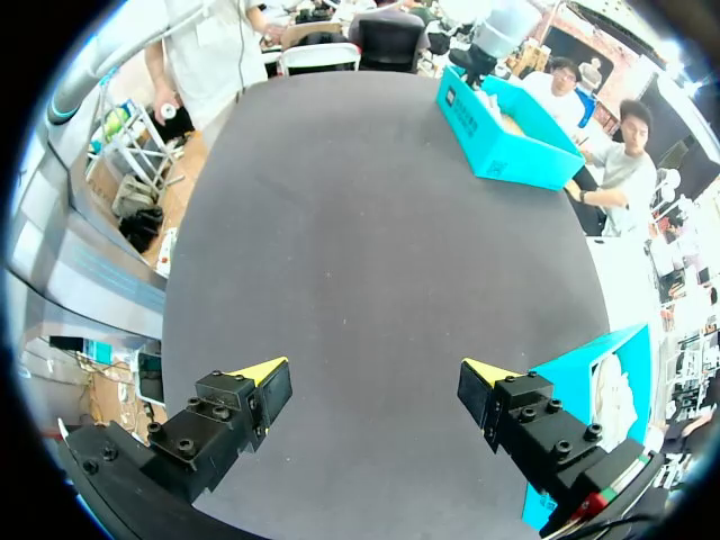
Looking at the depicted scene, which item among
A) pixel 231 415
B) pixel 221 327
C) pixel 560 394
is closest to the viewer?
pixel 231 415

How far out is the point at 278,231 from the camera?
376mm

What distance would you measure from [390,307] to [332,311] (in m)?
0.09

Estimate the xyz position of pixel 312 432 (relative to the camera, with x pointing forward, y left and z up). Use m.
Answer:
(0.275, 0.090, -0.221)

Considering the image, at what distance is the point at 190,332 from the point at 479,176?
646 millimetres

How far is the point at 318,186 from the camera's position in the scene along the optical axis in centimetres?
41.5

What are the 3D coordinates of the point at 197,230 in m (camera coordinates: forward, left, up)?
(0.364, 0.352, 0.092)

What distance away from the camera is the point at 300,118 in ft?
1.62

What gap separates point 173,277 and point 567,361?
713mm

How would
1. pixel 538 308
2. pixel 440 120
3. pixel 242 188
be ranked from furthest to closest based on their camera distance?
pixel 440 120 > pixel 242 188 > pixel 538 308

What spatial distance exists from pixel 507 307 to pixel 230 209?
0.54m

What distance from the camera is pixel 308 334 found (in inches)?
12.74

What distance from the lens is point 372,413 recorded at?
29.3 cm

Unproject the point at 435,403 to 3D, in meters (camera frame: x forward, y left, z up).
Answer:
(0.303, -0.088, -0.184)

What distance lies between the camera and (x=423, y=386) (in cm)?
31.1

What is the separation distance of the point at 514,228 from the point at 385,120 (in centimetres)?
40.5

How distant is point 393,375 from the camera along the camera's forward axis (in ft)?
1.03

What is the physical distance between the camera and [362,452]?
270 mm

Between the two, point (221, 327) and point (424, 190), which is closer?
point (221, 327)

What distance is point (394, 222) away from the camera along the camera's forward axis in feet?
1.31

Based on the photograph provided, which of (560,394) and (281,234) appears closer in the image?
(560,394)

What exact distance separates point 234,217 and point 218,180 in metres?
0.13

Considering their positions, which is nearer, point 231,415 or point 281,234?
point 231,415
